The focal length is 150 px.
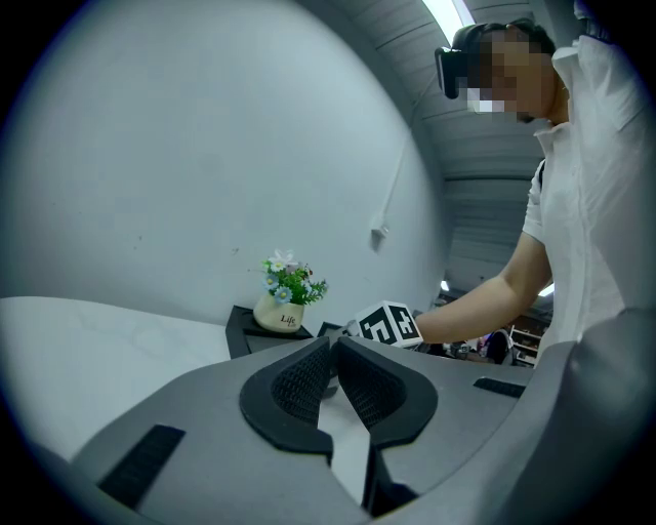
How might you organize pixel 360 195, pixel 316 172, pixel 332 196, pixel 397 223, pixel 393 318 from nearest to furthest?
pixel 393 318, pixel 316 172, pixel 332 196, pixel 360 195, pixel 397 223

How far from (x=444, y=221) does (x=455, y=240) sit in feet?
4.123

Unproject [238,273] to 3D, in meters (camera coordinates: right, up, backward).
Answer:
(-0.256, -0.030, -0.391)

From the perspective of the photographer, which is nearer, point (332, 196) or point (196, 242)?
point (196, 242)

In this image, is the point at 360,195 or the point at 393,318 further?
the point at 360,195

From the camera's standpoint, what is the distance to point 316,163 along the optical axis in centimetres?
47.6

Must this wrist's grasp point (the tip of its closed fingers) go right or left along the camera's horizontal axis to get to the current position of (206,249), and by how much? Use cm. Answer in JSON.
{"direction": "left", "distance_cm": 32.3}

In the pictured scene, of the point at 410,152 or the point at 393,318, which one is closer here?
the point at 393,318

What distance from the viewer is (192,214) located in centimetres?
29.3

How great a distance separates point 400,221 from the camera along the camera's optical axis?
890 mm

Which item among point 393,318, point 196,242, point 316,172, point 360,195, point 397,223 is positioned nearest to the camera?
point 393,318

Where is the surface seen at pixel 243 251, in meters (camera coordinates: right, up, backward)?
(-0.240, 0.030, -0.392)

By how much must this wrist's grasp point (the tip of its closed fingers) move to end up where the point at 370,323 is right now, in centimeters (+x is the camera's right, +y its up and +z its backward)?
(4.9, -3.5, -10.3)

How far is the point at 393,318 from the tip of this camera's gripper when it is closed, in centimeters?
11.3

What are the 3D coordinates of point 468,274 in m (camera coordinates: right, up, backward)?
(3.495, -0.300, -3.164)

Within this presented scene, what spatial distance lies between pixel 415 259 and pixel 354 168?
2.936 feet

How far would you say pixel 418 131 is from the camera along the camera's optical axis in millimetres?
923

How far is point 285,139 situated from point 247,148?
12.3 cm

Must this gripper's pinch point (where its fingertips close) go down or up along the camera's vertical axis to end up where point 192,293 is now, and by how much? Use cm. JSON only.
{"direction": "down", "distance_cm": 2.8}

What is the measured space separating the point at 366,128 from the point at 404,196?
468 mm

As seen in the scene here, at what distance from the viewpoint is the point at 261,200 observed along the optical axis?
39.7cm

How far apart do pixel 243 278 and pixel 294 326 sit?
0.649 ft

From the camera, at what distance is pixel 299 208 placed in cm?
47.5

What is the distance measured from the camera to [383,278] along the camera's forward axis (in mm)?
873

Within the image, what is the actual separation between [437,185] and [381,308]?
1695 mm

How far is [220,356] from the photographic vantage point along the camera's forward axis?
267mm

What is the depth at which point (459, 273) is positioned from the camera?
3347 mm
